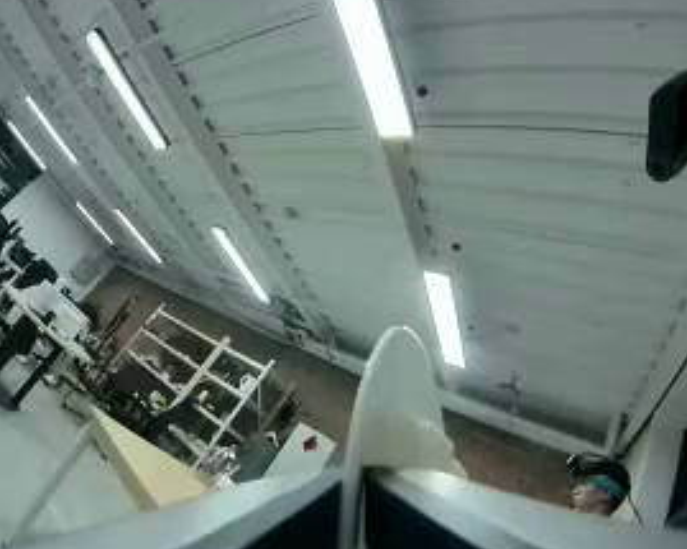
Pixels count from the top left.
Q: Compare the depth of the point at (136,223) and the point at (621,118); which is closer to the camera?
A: The point at (621,118) is in front.
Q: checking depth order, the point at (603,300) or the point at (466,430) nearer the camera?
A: The point at (603,300), by the look of it.
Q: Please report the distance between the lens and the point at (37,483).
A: Maybe 189 cm.
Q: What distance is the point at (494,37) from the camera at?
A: Its depth is about 140 cm.
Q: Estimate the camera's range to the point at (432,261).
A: Looks like 266 cm.
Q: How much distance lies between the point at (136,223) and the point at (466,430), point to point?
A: It comes to 468 cm.
